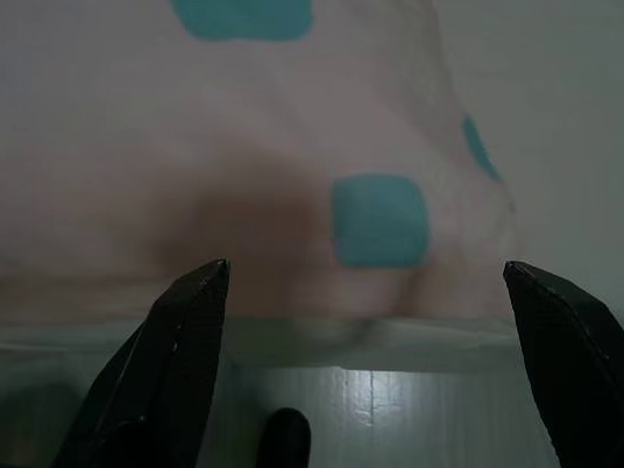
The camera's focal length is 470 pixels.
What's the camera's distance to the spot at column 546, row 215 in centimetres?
28.2 centimetres
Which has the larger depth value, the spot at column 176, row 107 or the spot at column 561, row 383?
the spot at column 176, row 107
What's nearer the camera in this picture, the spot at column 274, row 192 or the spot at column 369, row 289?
the spot at column 274, row 192
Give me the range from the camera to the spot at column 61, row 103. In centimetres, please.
14.6 centimetres
